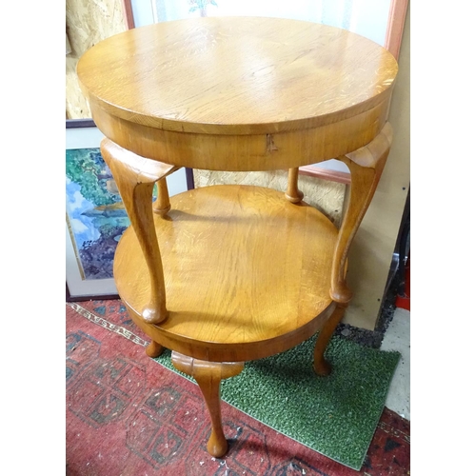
**In this picture, how far from the camera is the spot at pixel (377, 326)?**
about 1.95 metres

**In this picture, how far from the camera is the table top @ (237, 74)?**
about 1.28 metres

**In this picture, how far from the camera is the green mat @ (315, 397)?**
about 1.76 metres

